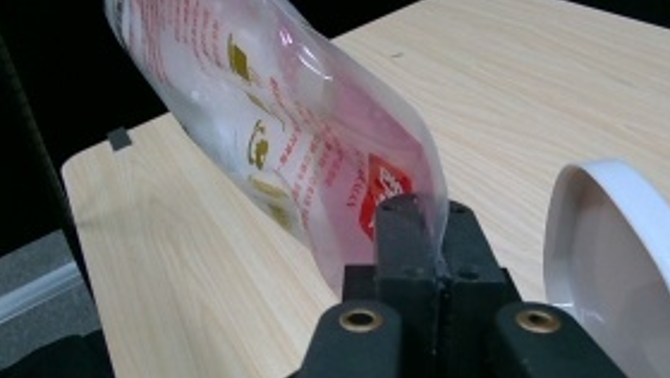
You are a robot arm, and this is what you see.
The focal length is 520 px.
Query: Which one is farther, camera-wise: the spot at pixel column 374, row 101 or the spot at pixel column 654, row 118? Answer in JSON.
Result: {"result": "spot at pixel column 654, row 118"}
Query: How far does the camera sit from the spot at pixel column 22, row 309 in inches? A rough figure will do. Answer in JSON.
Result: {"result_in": 51}
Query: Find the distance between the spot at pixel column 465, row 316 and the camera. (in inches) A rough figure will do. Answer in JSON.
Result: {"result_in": 3}
